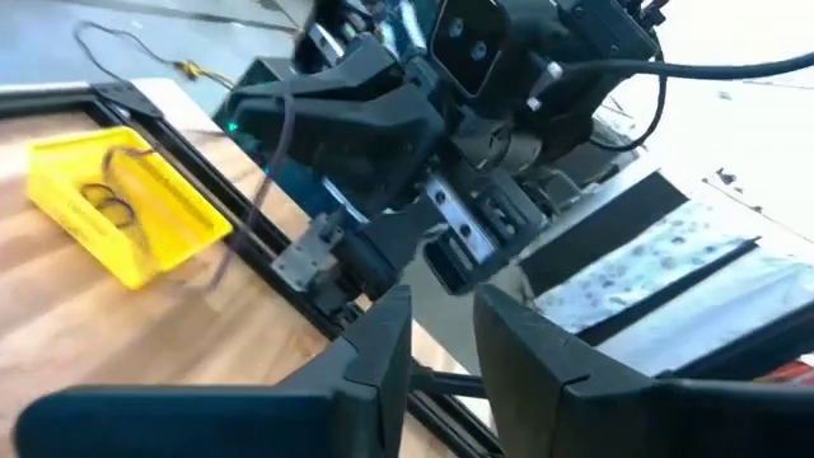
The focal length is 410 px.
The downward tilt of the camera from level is 24°.
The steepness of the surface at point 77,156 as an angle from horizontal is 79°.
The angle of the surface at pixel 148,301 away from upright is 90°.
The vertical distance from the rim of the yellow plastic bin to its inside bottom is 5 cm.
